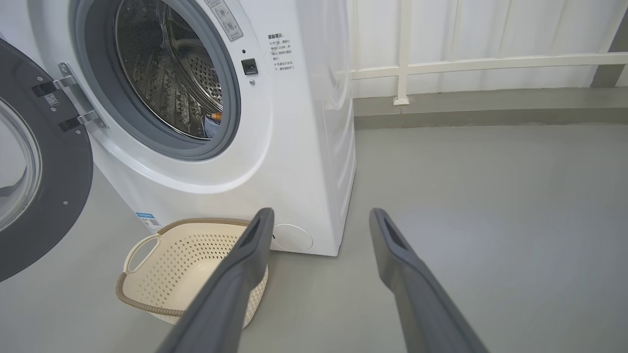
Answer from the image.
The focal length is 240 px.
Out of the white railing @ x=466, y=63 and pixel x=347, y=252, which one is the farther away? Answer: The white railing @ x=466, y=63 is farther.
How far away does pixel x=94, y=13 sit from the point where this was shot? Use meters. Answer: Depth: 0.377 m.
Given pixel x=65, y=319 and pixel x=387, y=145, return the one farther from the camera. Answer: Pixel x=387, y=145 is deeper.
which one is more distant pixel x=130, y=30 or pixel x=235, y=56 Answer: It's pixel x=130, y=30.
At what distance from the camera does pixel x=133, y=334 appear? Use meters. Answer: Maybe 0.511 m.
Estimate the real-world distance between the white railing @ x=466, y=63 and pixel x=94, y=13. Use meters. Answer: Roughly 1.182 m.
